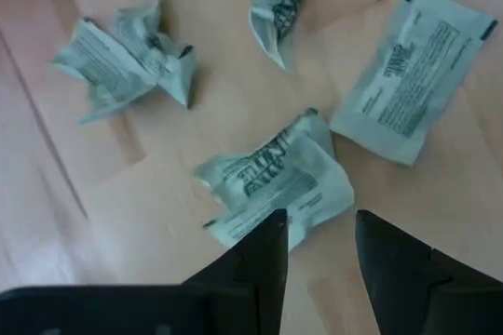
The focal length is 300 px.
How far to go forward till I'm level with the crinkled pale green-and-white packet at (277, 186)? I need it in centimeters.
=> It's 1.2 centimeters.
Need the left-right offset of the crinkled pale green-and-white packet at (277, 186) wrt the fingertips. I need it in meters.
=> Just about 0.017 meters left.
